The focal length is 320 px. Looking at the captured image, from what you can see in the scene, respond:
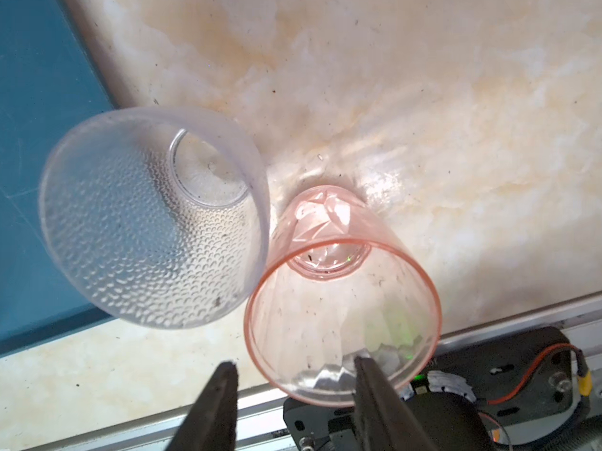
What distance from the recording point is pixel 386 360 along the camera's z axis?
5.81 inches

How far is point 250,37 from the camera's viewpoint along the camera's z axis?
15.2 centimetres

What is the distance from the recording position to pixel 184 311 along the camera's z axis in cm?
12.3

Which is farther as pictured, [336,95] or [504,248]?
[504,248]

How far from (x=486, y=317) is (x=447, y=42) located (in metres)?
0.174

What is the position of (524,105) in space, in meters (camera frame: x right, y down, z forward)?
(0.117, -0.059, 0.169)

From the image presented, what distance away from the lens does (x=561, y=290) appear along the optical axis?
215 mm

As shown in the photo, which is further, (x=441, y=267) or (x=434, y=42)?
(x=441, y=267)

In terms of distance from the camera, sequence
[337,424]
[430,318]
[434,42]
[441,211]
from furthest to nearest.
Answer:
[337,424], [441,211], [434,42], [430,318]

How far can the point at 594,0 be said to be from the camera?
15.1 centimetres

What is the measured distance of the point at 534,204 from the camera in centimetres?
19.1

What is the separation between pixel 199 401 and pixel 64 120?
15.6cm

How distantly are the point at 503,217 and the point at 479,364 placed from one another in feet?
0.321

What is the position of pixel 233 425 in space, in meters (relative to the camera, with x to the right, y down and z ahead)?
(-0.020, 0.054, 0.095)

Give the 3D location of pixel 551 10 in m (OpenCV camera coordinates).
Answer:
(0.120, -0.097, 0.153)

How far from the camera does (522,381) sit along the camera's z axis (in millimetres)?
218

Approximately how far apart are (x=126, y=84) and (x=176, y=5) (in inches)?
1.75

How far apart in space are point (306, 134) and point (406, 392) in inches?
6.00

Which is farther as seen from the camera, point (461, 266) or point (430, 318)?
point (461, 266)

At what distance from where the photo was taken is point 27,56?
14.8 cm

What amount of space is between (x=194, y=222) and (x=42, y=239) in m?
0.093

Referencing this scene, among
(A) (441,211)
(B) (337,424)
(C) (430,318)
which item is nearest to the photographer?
(C) (430,318)

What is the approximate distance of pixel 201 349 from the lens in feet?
0.740
